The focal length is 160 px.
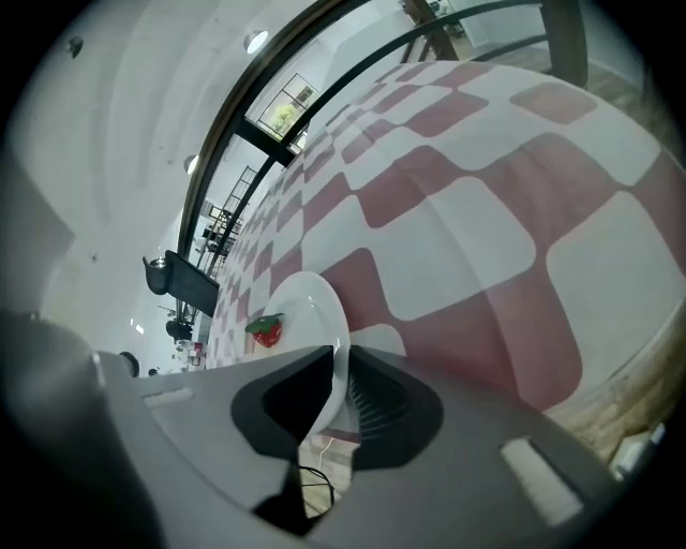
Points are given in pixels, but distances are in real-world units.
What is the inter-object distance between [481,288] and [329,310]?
111 millimetres

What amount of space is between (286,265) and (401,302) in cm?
17.9

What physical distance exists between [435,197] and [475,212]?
0.032 metres

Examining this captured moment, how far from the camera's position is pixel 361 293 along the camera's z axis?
0.125 metres

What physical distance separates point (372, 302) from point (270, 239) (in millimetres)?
282

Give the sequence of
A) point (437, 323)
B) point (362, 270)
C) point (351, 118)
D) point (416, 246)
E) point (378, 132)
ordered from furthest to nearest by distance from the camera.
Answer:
1. point (351, 118)
2. point (378, 132)
3. point (362, 270)
4. point (416, 246)
5. point (437, 323)

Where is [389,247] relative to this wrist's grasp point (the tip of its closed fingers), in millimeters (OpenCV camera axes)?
(42, -70, 15)

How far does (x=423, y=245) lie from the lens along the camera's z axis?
0.103 meters

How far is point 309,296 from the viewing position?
15.3 cm

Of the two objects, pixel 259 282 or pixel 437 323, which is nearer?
pixel 437 323

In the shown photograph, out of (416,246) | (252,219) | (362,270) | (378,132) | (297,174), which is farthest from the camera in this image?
(252,219)

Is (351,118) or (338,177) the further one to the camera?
(351,118)

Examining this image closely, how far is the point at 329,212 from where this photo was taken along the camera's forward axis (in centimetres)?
19.6

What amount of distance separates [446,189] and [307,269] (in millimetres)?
159

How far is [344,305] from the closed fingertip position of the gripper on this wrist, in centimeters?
3.7

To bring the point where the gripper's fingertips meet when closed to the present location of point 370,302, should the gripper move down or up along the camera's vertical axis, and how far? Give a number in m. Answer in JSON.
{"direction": "up", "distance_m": 0.028}

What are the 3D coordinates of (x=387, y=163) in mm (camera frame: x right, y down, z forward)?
(46, -114, 153)

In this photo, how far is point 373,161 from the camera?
17.0 cm

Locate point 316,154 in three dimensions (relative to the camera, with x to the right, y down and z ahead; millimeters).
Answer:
(-61, -254, 314)

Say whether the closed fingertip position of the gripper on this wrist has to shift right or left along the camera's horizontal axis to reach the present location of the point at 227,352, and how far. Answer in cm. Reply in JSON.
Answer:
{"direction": "left", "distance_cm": 28.3}

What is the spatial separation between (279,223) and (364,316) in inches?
11.04

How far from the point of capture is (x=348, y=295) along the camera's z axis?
0.134 metres

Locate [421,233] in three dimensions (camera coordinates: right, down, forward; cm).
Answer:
(5.4, -2.6, 10.6)

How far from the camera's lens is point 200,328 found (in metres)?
0.962

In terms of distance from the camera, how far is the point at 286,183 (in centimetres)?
38.8

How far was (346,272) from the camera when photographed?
0.470ft

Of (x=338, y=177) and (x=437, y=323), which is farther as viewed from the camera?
(x=338, y=177)
